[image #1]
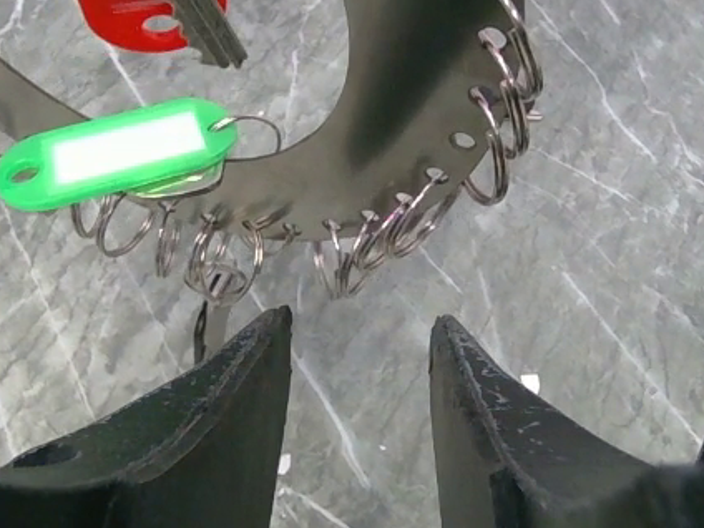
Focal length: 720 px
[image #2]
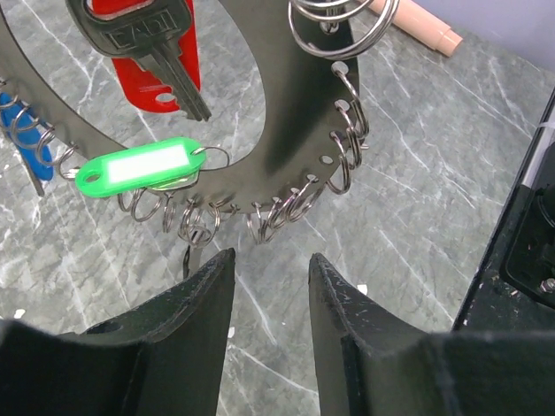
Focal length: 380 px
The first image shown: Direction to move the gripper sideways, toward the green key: left.
